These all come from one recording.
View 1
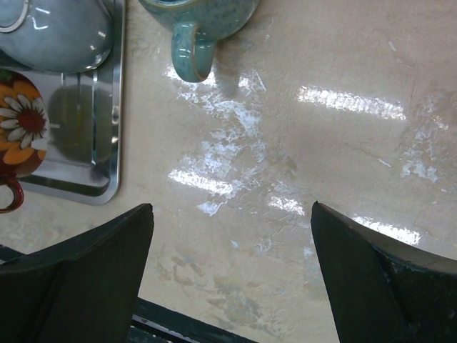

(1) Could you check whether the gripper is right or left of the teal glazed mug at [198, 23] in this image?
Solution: right
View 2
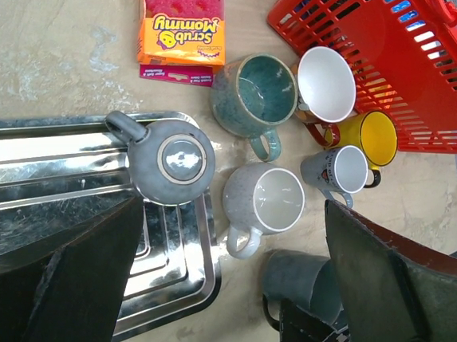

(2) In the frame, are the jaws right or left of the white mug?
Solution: left
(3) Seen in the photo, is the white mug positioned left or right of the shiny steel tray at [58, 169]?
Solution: right
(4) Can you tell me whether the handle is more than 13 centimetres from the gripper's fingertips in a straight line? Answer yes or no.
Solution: yes
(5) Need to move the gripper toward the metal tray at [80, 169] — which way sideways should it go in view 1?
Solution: left
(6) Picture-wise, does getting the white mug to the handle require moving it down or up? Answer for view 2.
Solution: up
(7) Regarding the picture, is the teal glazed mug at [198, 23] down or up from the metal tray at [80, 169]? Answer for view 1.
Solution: up
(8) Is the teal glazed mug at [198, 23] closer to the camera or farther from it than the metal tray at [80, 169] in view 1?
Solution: closer
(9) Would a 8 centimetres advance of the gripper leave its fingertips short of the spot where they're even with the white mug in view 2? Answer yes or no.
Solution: yes
